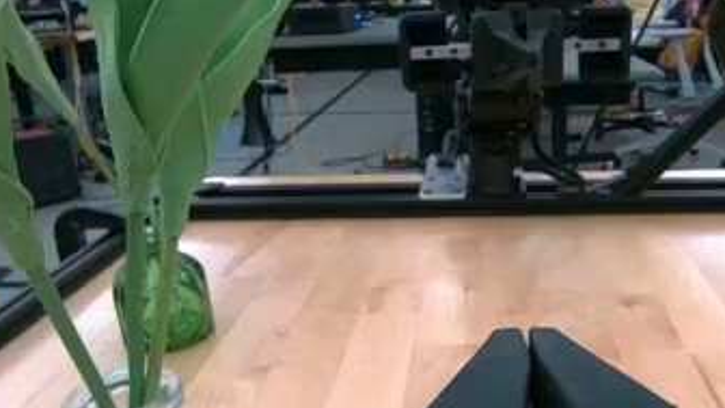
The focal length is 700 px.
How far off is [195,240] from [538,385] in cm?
68.0

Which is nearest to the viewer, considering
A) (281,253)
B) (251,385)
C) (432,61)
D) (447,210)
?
(251,385)

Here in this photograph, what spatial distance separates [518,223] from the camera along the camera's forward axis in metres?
0.722

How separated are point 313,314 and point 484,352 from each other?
471mm

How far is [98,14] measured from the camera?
0.184m

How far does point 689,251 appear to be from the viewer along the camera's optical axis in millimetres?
614

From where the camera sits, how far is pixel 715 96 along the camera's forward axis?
68.5 cm

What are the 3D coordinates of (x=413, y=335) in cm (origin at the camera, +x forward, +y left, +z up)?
(50.9, -3.8, -9.7)

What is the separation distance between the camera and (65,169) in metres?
4.046

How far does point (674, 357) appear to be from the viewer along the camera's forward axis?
0.443m

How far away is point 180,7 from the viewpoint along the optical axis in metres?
0.174

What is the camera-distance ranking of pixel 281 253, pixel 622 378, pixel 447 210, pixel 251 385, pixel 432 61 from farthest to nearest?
1. pixel 447 210
2. pixel 281 253
3. pixel 432 61
4. pixel 251 385
5. pixel 622 378

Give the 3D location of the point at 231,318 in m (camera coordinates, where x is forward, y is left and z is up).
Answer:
(0.560, 0.099, -0.090)

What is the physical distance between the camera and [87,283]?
655 mm

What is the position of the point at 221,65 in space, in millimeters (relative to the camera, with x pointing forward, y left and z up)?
(216, 40, 40)

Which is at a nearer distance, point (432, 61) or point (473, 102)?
point (432, 61)

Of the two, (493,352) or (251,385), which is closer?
(493,352)

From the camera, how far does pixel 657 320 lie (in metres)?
0.496

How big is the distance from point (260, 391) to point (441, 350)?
12.5cm

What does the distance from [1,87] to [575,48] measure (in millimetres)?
501

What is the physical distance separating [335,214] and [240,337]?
27.8 centimetres

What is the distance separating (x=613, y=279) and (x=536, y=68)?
190 millimetres

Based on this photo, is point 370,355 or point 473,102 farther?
point 473,102
